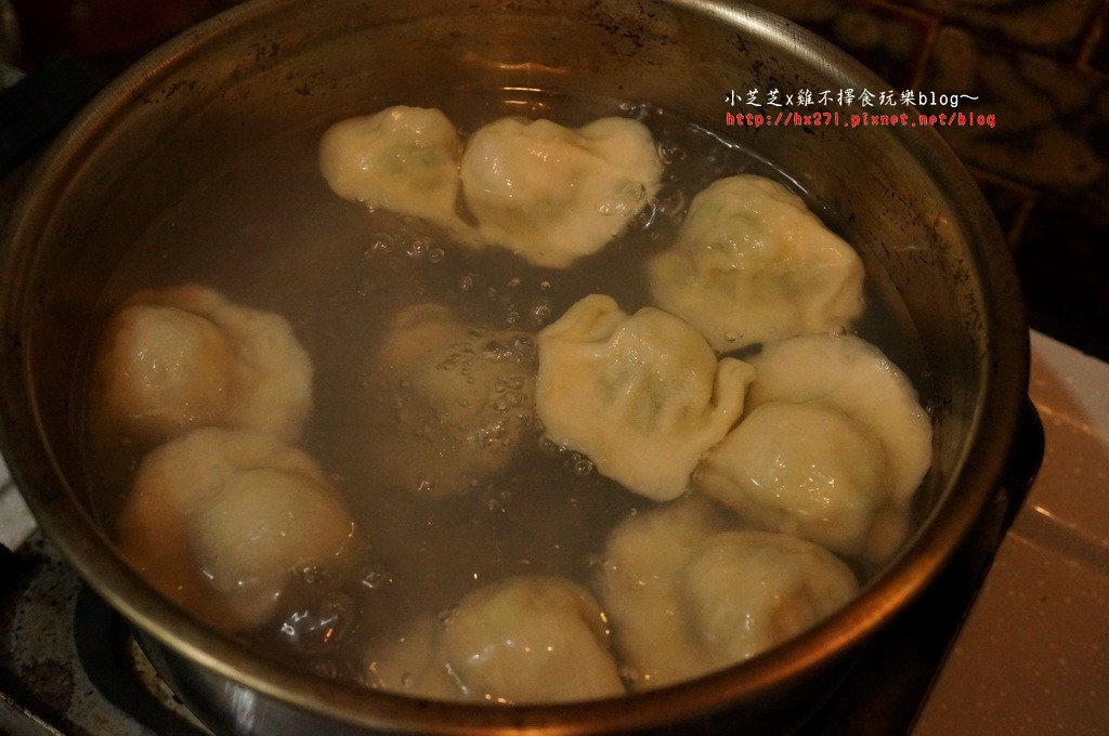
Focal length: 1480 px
**Question:** Work out how far the floating dumpling at pixel x=709, y=592 is from the camera's viewpoint.
A) 72 centimetres
B) 128 centimetres
C) 40 centimetres
**Answer:** C) 40 centimetres

**Question:** For this image, determine the depth of the dumpling at pixel x=507, y=647.
A) 24 centimetres
B) 38 centimetres
**Answer:** B) 38 centimetres

**Question:** how far the point at x=673, y=178 from the dumpling at pixel x=507, y=647
A) 9 centimetres
B) 20 centimetres
**Answer:** B) 20 centimetres

**Question:** Distance of the floating dumpling at pixel x=709, y=592 relative to the point at x=566, y=61?
A) 23 centimetres
B) 16 centimetres
**Answer:** A) 23 centimetres

**Question:** how far away is the point at x=195, y=77 from the camera in this shot
A) 47 centimetres
B) 88 centimetres
C) 25 centimetres
**Answer:** A) 47 centimetres

**Question:** Distance of the point at x=524, y=523 from the lens?
A) 42 centimetres
B) 204 centimetres
C) 93 centimetres
D) 19 centimetres
**Answer:** A) 42 centimetres

**Question:** how far away is the point at x=566, y=61 from the camera in this shot
A) 54 centimetres
B) 85 centimetres
C) 133 centimetres
D) 34 centimetres
**Answer:** A) 54 centimetres

